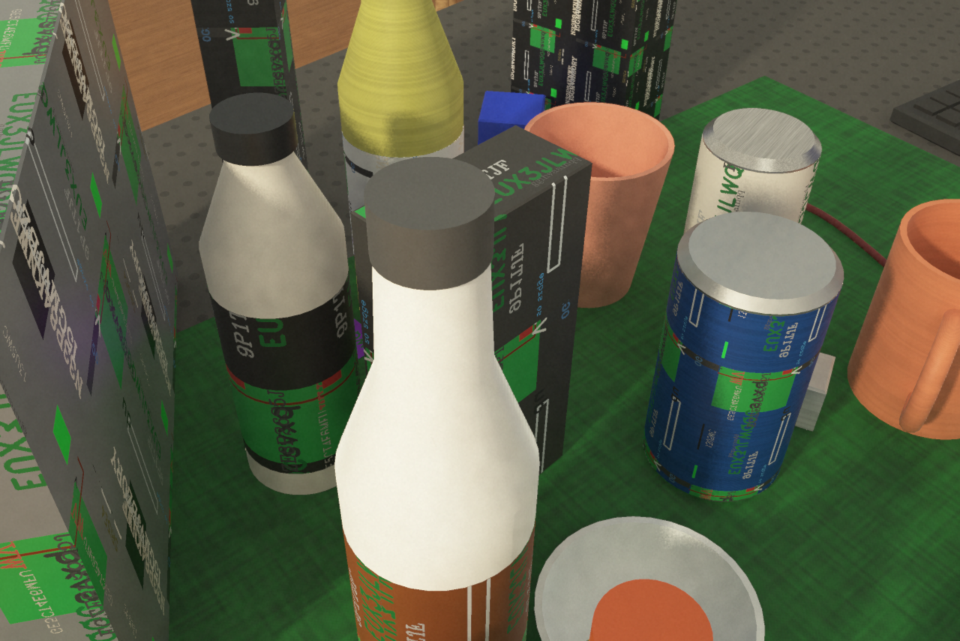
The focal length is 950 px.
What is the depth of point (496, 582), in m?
0.278
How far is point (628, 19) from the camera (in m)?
0.588
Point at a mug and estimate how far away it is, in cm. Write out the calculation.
Position in the image: (913, 327)
Edges: (903, 218), (903, 430)
Span in the image = 430 - 218 = 212 px
Physical span ≈ 10.0 cm
Distance from the camera = focal length · physical span / span in the image = 950 · 10.0 / 212 = 44.8 cm
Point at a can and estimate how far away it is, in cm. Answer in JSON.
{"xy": [737, 352], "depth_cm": 37.5}
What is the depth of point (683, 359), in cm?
39.6
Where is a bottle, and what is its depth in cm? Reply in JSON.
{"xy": [280, 296], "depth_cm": 36.2}
